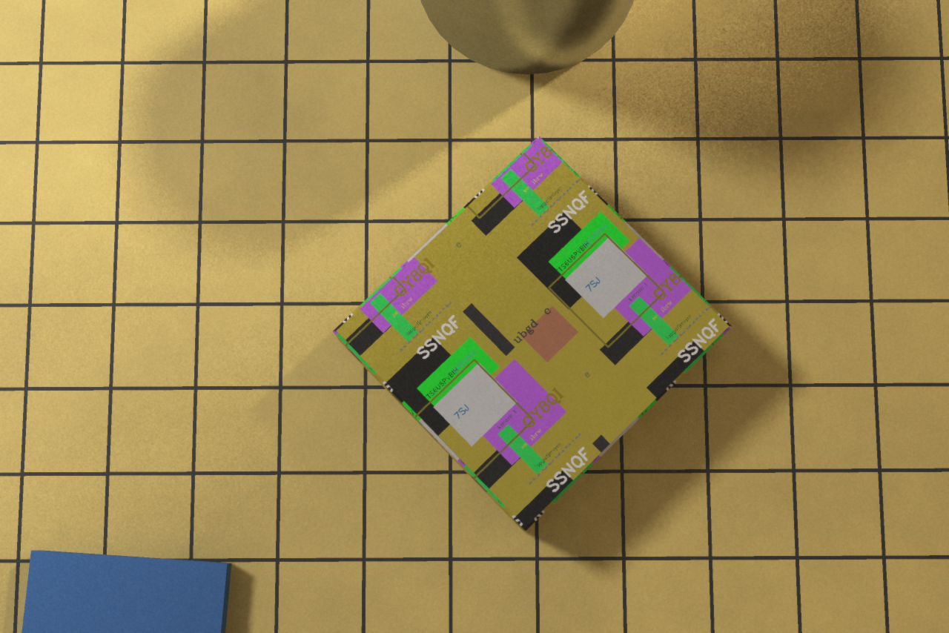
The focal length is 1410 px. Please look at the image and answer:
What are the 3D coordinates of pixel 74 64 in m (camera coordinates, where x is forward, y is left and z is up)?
(0.456, 0.129, 0.081)

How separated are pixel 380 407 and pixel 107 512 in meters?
0.09

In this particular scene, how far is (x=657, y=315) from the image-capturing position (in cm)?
41.5

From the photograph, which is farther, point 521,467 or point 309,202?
point 309,202

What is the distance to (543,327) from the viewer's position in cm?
41.4

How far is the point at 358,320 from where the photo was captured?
1.361 ft

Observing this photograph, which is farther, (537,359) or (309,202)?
(309,202)

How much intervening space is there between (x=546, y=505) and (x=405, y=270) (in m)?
0.08

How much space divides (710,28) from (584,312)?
0.11m

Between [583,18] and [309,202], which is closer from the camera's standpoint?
[583,18]

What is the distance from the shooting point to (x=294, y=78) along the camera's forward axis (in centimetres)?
45.4

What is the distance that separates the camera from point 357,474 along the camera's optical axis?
1.426 feet

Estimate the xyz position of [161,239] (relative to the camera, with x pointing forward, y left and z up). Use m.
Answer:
(0.446, 0.099, 0.024)

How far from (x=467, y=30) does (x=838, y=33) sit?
4.83 inches

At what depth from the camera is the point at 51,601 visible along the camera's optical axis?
0.42 metres

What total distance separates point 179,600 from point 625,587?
0.441 ft

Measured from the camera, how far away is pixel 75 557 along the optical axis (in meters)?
0.42

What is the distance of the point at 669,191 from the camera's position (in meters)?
0.45

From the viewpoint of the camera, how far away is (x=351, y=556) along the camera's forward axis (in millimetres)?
431

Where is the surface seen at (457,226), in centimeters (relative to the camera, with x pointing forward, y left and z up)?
(41.9, 0.5, 2.7)

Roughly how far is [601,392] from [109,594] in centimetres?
15.9
